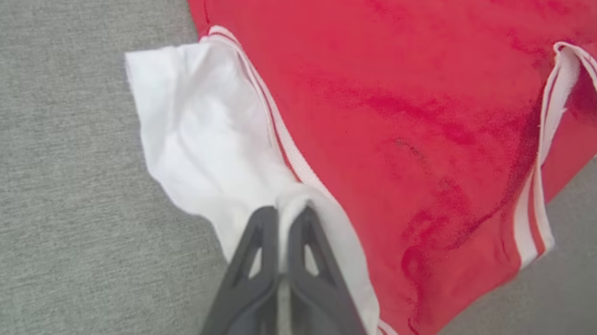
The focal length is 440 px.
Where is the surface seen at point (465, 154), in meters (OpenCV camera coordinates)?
(0.091, -0.007, 0.237)

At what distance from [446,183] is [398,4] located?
0.399ft

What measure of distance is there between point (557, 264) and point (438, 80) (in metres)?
0.122

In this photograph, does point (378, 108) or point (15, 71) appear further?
point (378, 108)

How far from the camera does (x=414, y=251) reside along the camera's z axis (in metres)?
0.209

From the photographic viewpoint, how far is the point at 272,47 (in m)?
0.239

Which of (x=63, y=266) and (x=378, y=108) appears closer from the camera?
(x=63, y=266)

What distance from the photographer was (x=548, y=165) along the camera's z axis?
0.249 meters

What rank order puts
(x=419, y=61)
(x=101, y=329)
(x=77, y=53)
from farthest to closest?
(x=419, y=61), (x=77, y=53), (x=101, y=329)

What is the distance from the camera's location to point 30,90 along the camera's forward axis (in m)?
0.197

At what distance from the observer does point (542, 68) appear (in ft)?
0.919

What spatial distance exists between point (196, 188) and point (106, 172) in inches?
2.04

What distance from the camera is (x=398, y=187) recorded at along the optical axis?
22.0 centimetres

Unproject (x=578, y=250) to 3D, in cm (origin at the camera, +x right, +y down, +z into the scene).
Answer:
(16.0, 4.7, 24.5)

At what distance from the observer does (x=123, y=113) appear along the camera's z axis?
0.203 m

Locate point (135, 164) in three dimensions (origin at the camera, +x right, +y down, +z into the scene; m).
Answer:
(-0.071, -0.001, 0.195)

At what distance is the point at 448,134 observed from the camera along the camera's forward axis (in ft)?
0.788

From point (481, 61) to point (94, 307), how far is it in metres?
0.248

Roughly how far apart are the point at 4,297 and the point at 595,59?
32.8cm

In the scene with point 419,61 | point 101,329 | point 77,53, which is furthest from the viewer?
point 419,61

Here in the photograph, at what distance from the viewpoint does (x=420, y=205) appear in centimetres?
21.8

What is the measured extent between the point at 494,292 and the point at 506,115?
0.101m

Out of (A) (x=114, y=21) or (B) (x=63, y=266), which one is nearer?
(B) (x=63, y=266)
